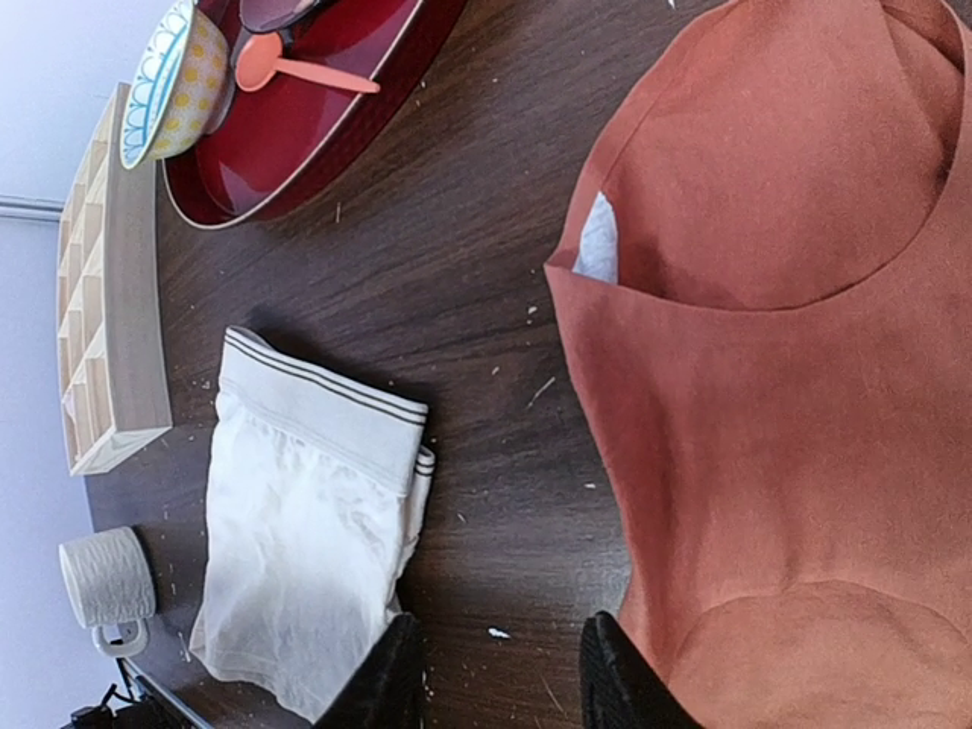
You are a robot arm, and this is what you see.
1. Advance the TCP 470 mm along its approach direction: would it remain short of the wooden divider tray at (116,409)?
nope
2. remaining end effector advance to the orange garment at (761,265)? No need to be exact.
5 cm
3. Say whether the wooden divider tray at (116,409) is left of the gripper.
yep
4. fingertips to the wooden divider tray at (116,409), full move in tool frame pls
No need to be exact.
left 28 cm; down 7 cm; forward 21 cm
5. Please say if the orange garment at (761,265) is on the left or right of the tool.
right
